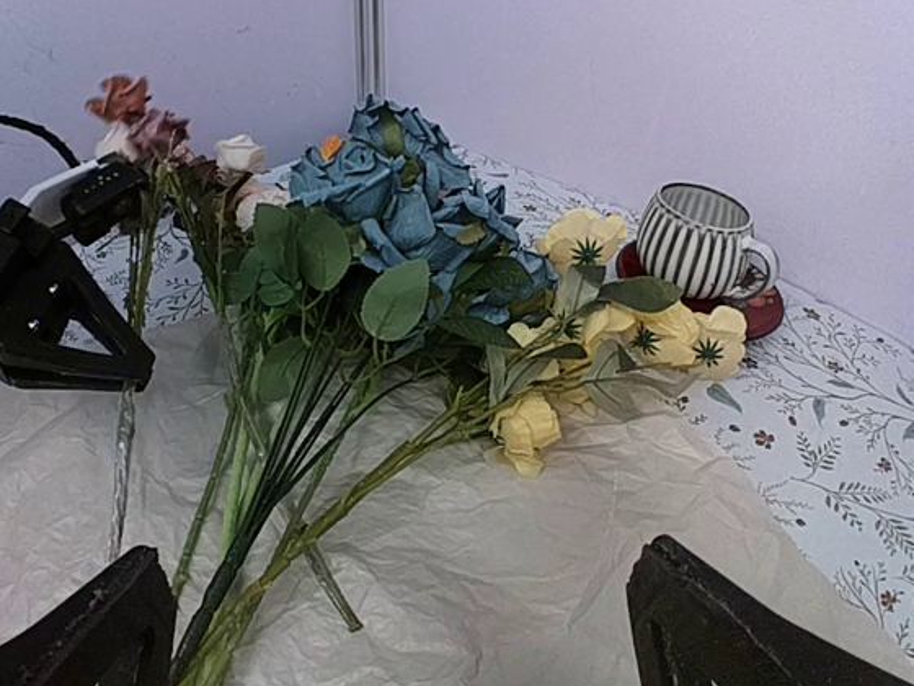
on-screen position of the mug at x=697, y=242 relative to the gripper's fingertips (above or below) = above
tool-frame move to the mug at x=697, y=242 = right by 232 mm, down by 38 mm and forward by 302 mm
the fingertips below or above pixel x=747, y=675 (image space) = above
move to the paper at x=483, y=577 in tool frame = right by 43 mm, down by 143 mm and forward by 104 mm
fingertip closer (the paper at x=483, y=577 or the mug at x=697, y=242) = paper
